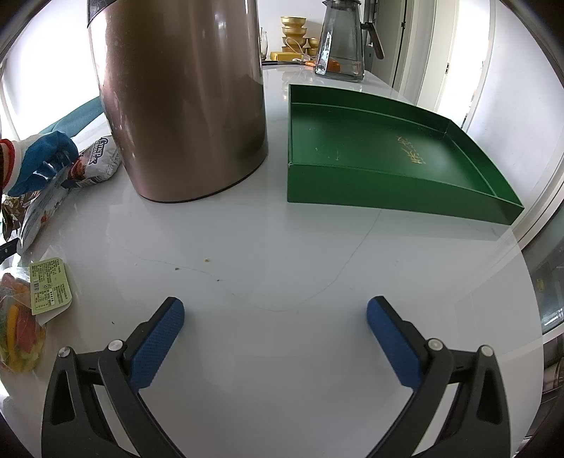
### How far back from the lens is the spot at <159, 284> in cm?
12.0 cm

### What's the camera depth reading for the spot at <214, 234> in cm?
14.3 cm

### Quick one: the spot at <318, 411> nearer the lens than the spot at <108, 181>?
yep

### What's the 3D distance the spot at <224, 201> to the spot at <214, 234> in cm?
3.1 cm

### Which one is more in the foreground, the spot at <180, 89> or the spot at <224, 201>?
the spot at <180, 89>

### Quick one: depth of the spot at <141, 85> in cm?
8.5 cm

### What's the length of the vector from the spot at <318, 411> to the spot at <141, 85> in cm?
20.2 cm

